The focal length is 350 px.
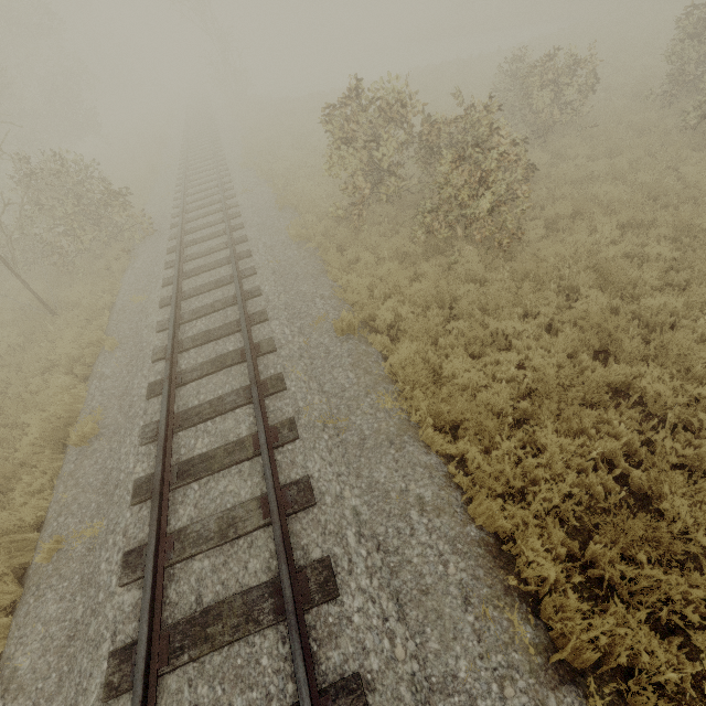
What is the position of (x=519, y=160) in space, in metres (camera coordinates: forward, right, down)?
(9.18, 4.32, -5.01)

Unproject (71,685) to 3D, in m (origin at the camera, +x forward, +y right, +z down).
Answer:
(3.74, -2.99, 3.53)

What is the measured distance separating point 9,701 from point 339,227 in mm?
10639

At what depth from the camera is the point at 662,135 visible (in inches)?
400

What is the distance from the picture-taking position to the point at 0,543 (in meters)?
5.29

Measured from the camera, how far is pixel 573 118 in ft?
40.1

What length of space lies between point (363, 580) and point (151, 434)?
4095mm

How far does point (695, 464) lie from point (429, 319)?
439cm

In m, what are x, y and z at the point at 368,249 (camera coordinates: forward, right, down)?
(9.52, 0.43, -2.78)

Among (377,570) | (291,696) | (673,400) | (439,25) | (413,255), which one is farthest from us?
(439,25)

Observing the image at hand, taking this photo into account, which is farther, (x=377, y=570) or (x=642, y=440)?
(x=642, y=440)

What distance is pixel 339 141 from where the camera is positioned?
361 inches

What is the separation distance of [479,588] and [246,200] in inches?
526

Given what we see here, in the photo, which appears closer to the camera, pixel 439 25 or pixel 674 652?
pixel 674 652

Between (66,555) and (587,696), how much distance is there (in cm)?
628

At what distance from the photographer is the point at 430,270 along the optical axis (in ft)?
25.7

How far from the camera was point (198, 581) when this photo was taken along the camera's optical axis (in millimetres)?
4105

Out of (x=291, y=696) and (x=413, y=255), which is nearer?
(x=291, y=696)

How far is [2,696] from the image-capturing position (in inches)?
152

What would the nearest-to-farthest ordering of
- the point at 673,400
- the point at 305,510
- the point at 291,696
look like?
the point at 291,696, the point at 305,510, the point at 673,400

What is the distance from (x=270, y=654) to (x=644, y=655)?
11.2 feet

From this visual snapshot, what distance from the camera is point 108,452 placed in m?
5.96

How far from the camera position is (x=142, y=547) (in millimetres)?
4469
